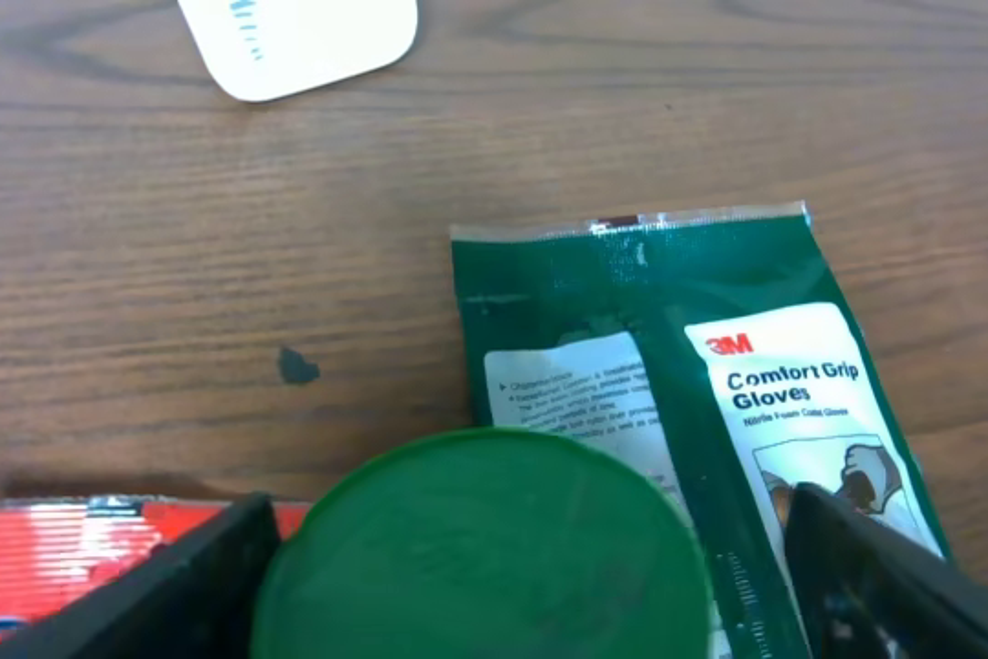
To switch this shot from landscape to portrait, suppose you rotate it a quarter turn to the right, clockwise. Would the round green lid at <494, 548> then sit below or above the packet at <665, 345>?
above

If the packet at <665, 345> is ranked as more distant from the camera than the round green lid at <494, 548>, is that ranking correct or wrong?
correct

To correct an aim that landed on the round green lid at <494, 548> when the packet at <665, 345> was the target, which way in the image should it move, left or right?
right

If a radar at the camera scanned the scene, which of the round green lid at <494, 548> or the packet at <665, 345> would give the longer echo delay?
the packet

